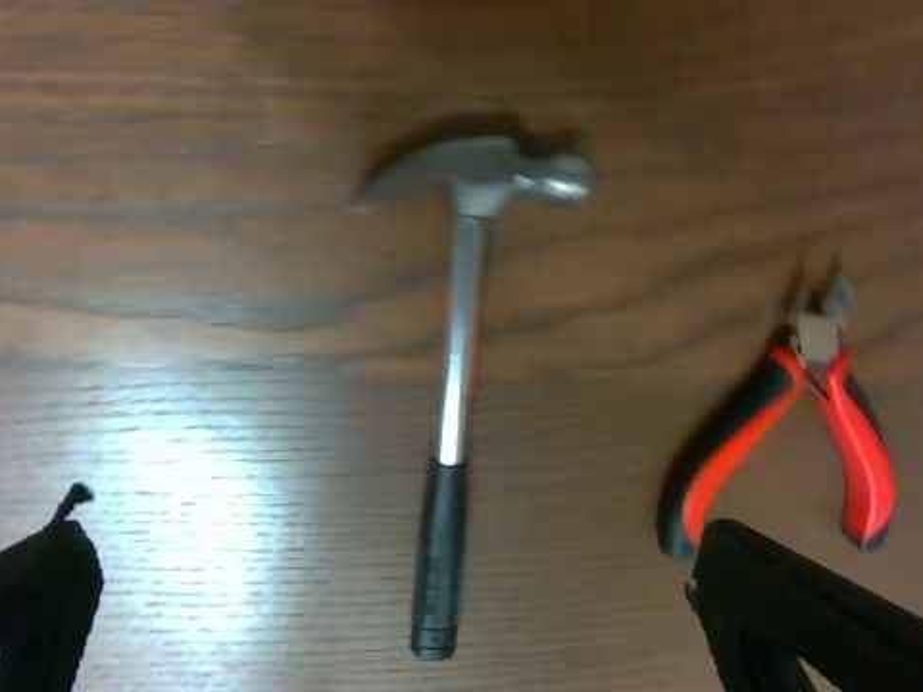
Prompt: Compared with panning left, does panning the camera right carry less or more chance of the pliers seen at column 808, row 358 blocking the middle of the view?
Response: more

Prompt: Facing the lens head-on, would the pliers seen at column 808, row 358 be off to your left or right?
Response: left

Prompt: Reading the photo row by row from the bottom, which of the pliers seen at column 808, row 358 or the black handle seen at column 437, row 598 would you reach first?
Response: the black handle

Prompt: Would the pliers seen at column 808, row 358 have a smaller row number than the black handle seen at column 437, row 598 in an image array where row 0 is the top?
Response: yes

